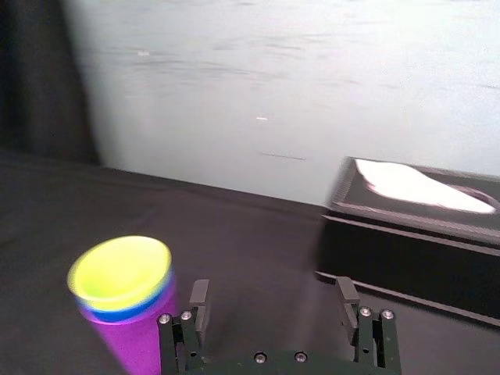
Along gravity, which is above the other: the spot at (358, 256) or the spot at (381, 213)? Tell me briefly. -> It's the spot at (381, 213).
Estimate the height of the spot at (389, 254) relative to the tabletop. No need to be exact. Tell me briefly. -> Its height is 59 mm.
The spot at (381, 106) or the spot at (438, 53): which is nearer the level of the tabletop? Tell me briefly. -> It's the spot at (381, 106).
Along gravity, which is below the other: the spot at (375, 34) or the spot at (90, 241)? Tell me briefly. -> It's the spot at (90, 241).
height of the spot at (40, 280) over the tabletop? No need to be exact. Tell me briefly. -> It's 0 mm up.
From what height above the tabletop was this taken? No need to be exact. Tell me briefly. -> The camera is at 254 mm.
